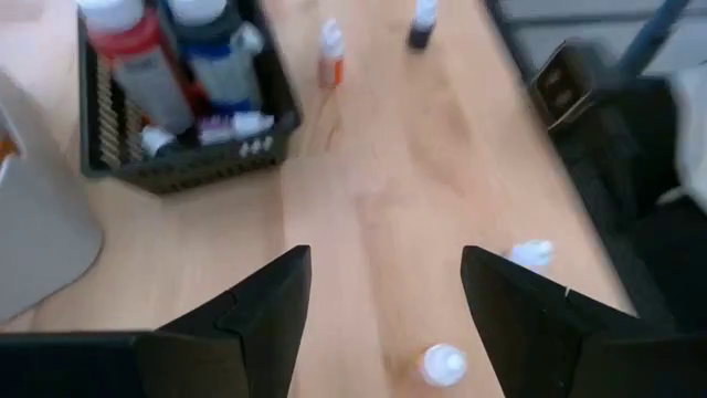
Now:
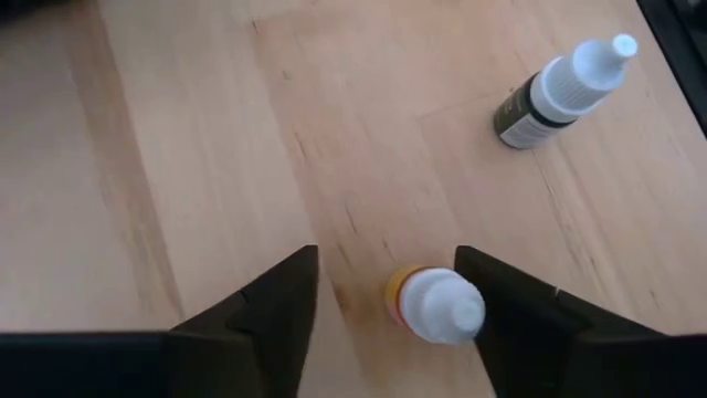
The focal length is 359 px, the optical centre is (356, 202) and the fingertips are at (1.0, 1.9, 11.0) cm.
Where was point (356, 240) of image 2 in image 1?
[401, 329]
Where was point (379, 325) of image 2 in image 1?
[406, 383]
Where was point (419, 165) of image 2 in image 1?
[441, 288]
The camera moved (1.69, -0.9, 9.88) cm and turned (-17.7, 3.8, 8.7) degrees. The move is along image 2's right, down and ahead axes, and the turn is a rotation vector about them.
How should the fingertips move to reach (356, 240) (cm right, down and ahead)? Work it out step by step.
Same point in image 1: (401, 329)
Lens distortion: small
With the camera's turn undone = (401, 329) rotated by (17.7, -3.8, -8.7) degrees = (384, 207)
Parallax in y = 207 - 240 = -33 px
Pixels from centre = 207 - 202 = 5 px
Depth = (focal length × move down - pixels from centre × move ahead) / parallax = (359 × (-0.9) - 5 × 9.88) / (-33) = (-323.1 - 49.4) / (-33) = -372.5 / (-33) = 11.3 cm
Right of the camera = (x - centre x) × depth / focal length = (356 - 356) × 11.3 / 359 = 0.0 cm
Down from the camera = (y - centre y) × depth / focal length = (240 - 202) × 11.3 / 359 = 1.2 cm
From the fingertips = (right, down, depth) - fingertips = (0.0, 1.2, 11.3) - (1.0, 1.9, 11.0) = (-1.0, -0.7, 0.3) cm
Between the fingers? maybe
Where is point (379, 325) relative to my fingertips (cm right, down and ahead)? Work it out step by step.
Same point in image 1: (406, 383)
Lens distortion: small
With the camera's turn undone = (406, 383) rotated by (17.7, -3.8, -8.7) degrees = (394, 252)
Parallax in y = 252 - 325 = -73 px
Pixels from centre = 252 - 202 = 50 px
Depth = (focal length × move down - pixels from centre × move ahead) / parallax = (359 × (-0.9) - 50 × 9.88) / (-73) = (-323.1 - 494) / (-73) = -817.1 / (-73) = 11.2 cm
Right of the camera = (x - centre x) × depth / focal length = (379 - 356) × 11.2 / 359 = 0.7 cm
Down from the camera = (y - centre y) × depth / focal length = (325 - 202) × 11.2 / 359 = 3.8 cm
From the fingertips = (right, down, depth) - fingertips = (0.7, 3.8, 11.2) - (1.0, 1.9, 11.0) = (-0.3, 1.9, 0.2) cm
Between the fingers? no
